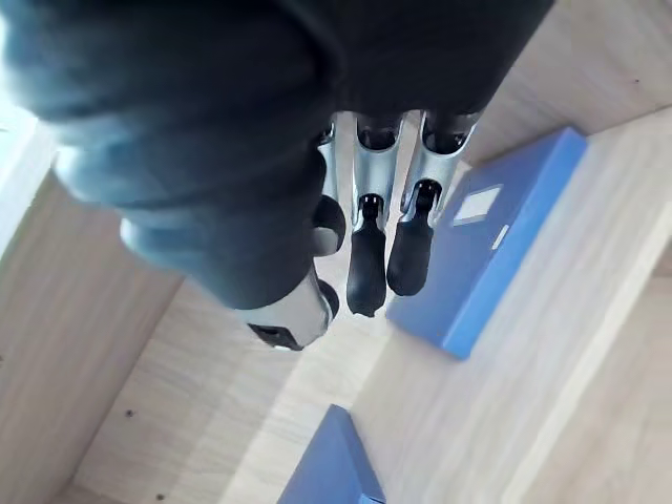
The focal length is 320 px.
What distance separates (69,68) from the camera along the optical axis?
37 mm

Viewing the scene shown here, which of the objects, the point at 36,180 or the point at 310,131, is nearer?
the point at 310,131

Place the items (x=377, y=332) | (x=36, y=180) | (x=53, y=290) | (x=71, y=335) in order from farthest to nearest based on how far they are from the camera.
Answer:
(x=377, y=332), (x=71, y=335), (x=53, y=290), (x=36, y=180)

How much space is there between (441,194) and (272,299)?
3.54 inches

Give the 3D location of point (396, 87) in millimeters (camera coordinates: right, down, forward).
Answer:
(15, -38, 70)

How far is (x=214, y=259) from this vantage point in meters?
0.07

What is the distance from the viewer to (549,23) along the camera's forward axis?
27.6 cm

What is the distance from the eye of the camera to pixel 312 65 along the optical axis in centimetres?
5.0

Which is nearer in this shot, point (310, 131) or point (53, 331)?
point (310, 131)

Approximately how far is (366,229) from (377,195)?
0.053 ft

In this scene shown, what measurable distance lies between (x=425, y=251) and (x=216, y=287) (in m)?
0.09

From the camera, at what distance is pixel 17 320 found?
0.21 m

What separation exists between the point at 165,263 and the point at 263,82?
0.140ft

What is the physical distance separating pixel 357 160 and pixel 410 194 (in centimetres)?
2.7

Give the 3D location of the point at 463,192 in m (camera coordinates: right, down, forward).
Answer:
(0.222, -0.115, 0.521)

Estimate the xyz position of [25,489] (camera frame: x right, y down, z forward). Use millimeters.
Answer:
(-314, 237, 311)

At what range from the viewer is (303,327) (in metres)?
0.09

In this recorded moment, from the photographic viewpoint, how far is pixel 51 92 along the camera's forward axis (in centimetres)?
4.0

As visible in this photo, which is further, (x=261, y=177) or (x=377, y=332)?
(x=377, y=332)

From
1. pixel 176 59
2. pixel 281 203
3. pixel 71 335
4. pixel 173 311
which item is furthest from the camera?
pixel 173 311

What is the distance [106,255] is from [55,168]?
10.1 centimetres

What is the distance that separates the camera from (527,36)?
0.07 m

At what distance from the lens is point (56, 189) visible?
190 mm
